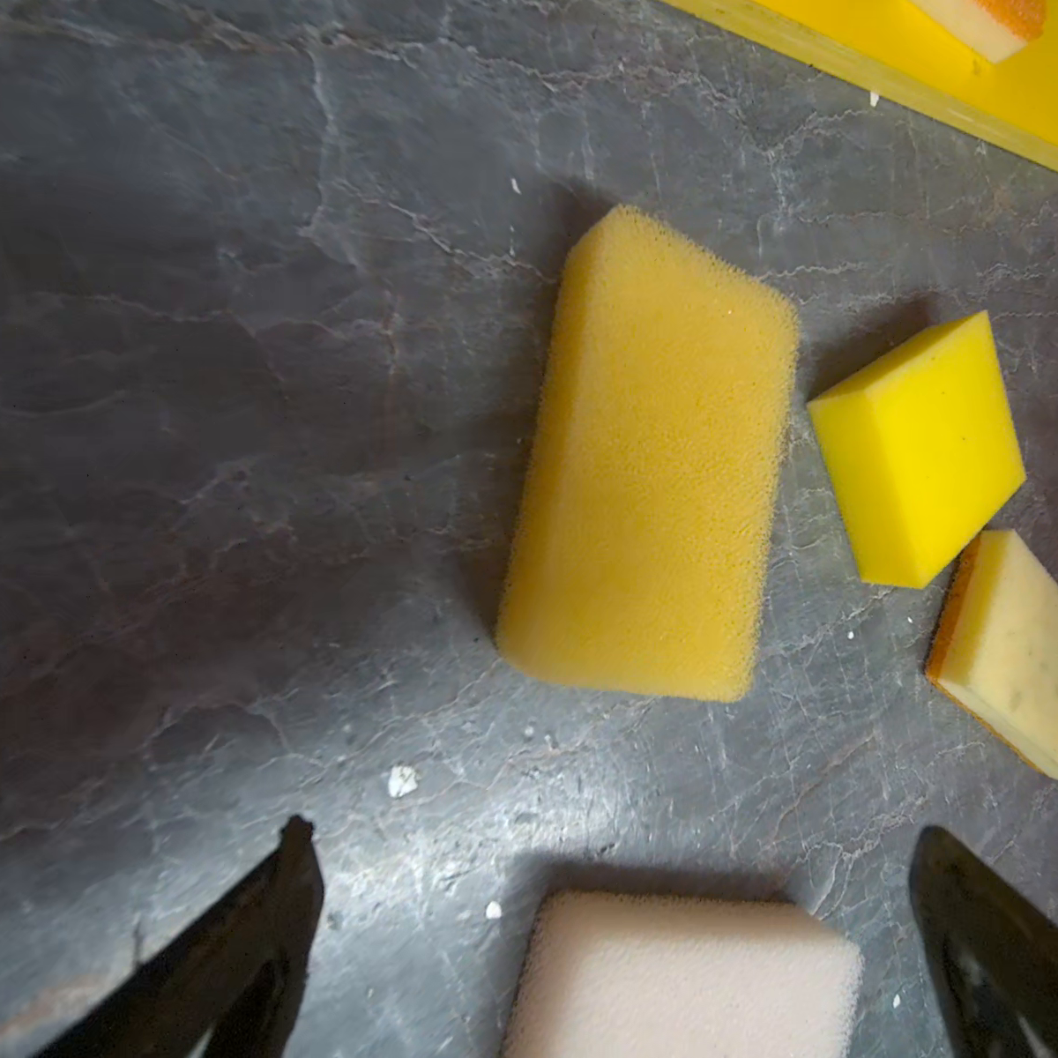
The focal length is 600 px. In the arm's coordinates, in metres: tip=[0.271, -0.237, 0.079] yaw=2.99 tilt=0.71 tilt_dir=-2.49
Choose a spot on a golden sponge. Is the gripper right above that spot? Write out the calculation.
Golden sponge: at (647, 459)
Going straight down, the gripper lands at: (468, 741)
Error right in the image ≈ 0.037 m
Error up in the image ≈ 0.068 m
Image right, in the arm's axes = (cos(yaw), sin(yaw)) = (cos(2.99), sin(2.99)) = (-0.989, 0.151)
Image up, in the arm's axes = (-sin(yaw), cos(yaw)) = (-0.151, -0.989)
Move = error right × image right + error up × image up = 0.037 × (-0.989, 0.151) + 0.068 × (-0.151, -0.989) = (-0.047, -0.062) m
Target = tip + move = (0.271, -0.237) + (-0.047, -0.062) = (0.224, -0.299) m
Length of the move = √((-0.047)² + (-0.062)²) = 0.078 m
Lined up (within 0.02 m)? 0.078 ≥ 0.02, so no
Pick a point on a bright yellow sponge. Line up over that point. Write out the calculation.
Bright yellow sponge: at (916, 448)
Going straight down, the gripper lands at: (468, 741)
Error right in the image ≈ 0.151 m
Error up in the image ≈ 0.080 m
Image right, in the arm's axes = (cos(yaw), sin(yaw)) = (cos(2.99), sin(2.99)) = (-0.989, 0.151)
Image up, in the arm's axes = (-sin(yaw), cos(yaw)) = (-0.151, -0.989)
Move = error right × image right + error up × image up = 0.151 × (-0.989, 0.151) + 0.080 × (-0.151, -0.989) = (-0.161, -0.056) m
Target = tip + move = (0.271, -0.237) + (-0.161, -0.056) = (0.110, -0.293) m
Length of the move = √((-0.161)² + (-0.056)²) = 0.170 m
Lined up before the move (within 0.02 m)? 0.170 ≥ 0.02, so no
